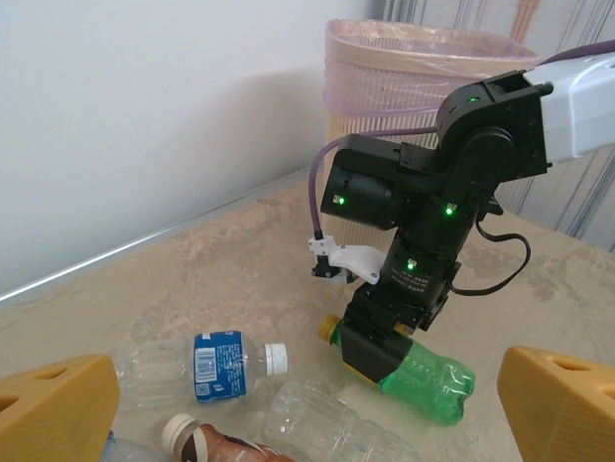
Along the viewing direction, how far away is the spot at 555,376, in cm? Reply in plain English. The range from the camera to the spot at 555,376 is 7.4 centimetres.
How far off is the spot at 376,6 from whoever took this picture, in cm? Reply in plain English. The distance from the camera to the spot at 376,6 is 84.5 centimetres.
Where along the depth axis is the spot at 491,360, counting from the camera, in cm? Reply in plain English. The spot at 491,360 appears at a camera distance of 45.5 centimetres.
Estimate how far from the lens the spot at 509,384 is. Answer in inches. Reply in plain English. The spot at 509,384 sits 3.5 inches from the camera.
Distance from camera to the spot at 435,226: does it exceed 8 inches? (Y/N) Y
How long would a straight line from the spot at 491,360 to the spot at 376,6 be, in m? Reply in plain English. Straight-line distance, the spot at 491,360 to the spot at 376,6: 0.757 metres.
